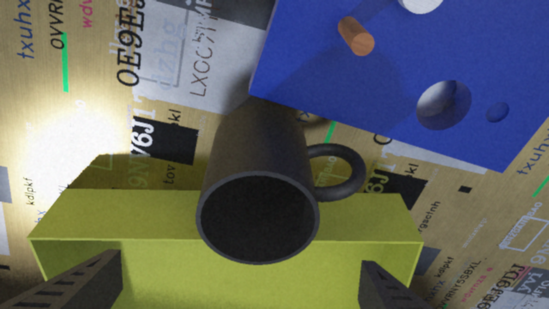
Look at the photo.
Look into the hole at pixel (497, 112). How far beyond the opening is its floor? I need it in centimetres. 0.3
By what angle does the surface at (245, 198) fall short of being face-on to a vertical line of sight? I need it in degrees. 90
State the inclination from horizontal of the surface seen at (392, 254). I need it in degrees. 90
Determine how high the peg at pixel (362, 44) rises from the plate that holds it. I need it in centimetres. 4.2
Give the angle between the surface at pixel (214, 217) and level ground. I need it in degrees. 90
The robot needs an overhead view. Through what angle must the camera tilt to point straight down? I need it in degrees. 32
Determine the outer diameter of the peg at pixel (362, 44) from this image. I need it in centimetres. 1.2
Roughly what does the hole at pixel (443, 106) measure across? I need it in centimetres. 3.9
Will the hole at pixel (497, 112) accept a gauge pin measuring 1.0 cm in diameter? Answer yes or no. Yes.
